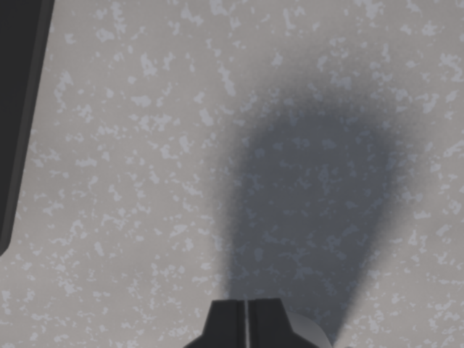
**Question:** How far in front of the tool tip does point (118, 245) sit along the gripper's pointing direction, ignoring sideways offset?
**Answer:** around 7.4 cm

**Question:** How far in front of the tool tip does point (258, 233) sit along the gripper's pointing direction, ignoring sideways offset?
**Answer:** around 7.5 cm

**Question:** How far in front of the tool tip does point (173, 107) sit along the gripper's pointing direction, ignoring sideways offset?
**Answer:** around 7.6 cm

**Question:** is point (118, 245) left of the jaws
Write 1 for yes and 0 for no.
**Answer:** 1

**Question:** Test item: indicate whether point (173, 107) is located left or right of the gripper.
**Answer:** left

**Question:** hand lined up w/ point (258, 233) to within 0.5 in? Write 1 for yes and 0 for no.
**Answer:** 0

